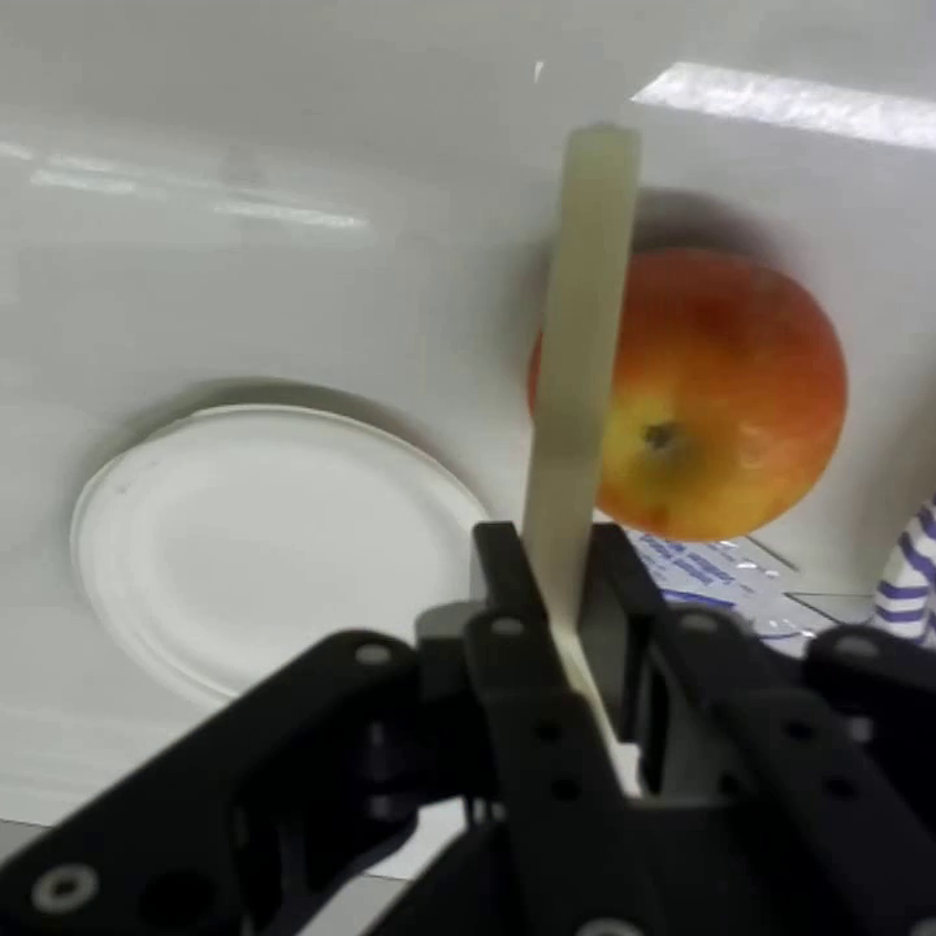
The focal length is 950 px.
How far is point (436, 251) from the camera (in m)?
0.262
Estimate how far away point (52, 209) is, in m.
0.264
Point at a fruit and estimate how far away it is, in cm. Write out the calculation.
Position in the image: (729, 378)
Endpoints: (706, 539), (748, 260)
Size in the image = √((748 - 706)² + (539 - 260)²) = 282 px
True size ≈ 6.8 cm
Distance from the camera = focal length × true size / size in the image = 950 × 6.8 / 282 = 22.9 cm
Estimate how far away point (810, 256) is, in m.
0.255
